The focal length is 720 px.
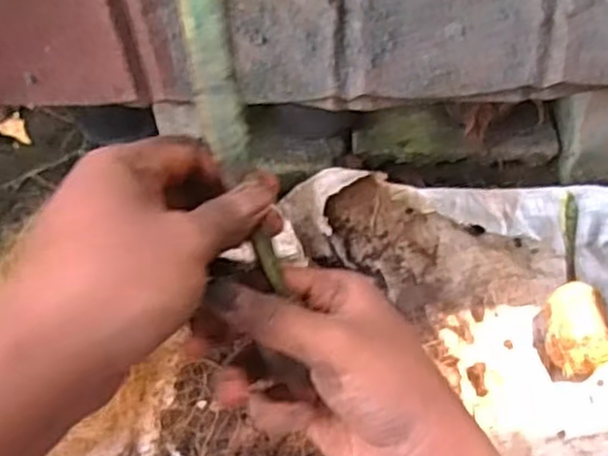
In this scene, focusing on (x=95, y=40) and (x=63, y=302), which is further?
(x=95, y=40)

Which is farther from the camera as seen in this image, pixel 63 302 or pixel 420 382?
pixel 420 382

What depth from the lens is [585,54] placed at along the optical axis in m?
0.698

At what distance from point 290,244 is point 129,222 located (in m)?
0.584

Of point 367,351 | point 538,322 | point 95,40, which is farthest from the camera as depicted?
point 538,322

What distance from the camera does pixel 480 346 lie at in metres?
0.828

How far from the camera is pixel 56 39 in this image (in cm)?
69.3

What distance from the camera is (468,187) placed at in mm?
969

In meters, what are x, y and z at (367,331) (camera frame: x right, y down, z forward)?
(0.030, 0.050, 0.338)

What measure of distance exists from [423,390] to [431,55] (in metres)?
0.449

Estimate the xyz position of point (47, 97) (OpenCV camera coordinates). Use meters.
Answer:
(-0.251, -0.127, 0.742)

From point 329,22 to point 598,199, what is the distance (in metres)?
0.474

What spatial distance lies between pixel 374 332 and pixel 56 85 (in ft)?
1.688

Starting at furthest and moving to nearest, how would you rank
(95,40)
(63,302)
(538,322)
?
(538,322) > (95,40) > (63,302)

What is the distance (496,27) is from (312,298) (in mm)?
426

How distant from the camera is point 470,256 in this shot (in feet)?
2.899

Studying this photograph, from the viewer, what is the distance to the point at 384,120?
0.980 meters

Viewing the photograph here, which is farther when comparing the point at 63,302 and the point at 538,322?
the point at 538,322

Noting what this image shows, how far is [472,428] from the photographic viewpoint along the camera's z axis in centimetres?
32.5

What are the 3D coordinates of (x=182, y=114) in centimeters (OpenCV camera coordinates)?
(-13.6, -12.8, 84.3)

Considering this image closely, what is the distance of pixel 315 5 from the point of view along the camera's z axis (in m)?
0.660

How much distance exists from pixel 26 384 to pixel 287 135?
0.741 meters

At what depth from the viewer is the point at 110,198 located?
0.276 meters
